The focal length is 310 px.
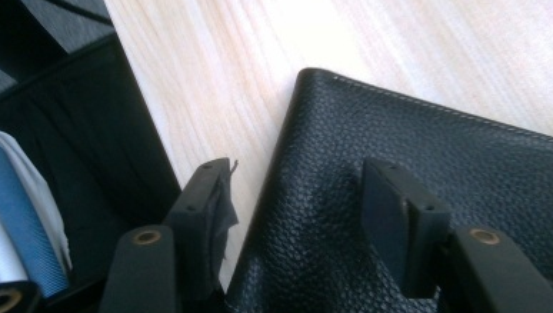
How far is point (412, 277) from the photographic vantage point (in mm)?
72

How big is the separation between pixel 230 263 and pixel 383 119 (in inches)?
3.38

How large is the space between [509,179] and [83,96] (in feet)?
0.77

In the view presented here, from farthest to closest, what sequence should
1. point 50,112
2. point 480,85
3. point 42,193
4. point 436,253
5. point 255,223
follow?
point 50,112 > point 42,193 > point 480,85 > point 255,223 > point 436,253

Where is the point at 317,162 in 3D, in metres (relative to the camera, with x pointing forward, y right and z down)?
(0.104, 0.014, 0.002)

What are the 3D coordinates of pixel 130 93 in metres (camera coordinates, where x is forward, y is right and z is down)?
(0.202, -0.096, -0.042)

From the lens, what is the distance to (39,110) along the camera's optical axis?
200mm

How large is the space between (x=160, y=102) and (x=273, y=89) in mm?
51

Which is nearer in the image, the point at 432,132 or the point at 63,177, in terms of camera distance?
the point at 432,132

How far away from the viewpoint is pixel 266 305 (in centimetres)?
10.9

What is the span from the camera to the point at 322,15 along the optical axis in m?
0.14

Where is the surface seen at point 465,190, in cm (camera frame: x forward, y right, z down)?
(10.3, 6.2, 1.1)

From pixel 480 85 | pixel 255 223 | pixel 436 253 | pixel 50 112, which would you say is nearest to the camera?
pixel 436 253

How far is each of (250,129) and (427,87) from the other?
0.258ft

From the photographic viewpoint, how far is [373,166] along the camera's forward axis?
0.09 meters

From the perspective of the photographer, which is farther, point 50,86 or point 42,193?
point 50,86

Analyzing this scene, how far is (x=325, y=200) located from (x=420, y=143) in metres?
0.04

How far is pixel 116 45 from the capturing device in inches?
8.74

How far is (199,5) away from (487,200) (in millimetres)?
144

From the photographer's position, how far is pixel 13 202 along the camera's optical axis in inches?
5.61

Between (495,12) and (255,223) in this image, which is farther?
(495,12)

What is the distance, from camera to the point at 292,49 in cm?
14.1

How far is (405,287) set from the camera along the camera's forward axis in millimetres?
73
